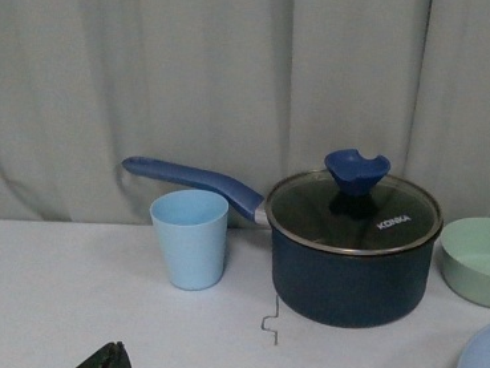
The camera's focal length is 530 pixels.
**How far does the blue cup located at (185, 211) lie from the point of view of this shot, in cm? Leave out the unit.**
55.6

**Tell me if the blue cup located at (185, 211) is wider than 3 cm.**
yep

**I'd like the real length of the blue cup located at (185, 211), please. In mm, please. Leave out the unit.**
102

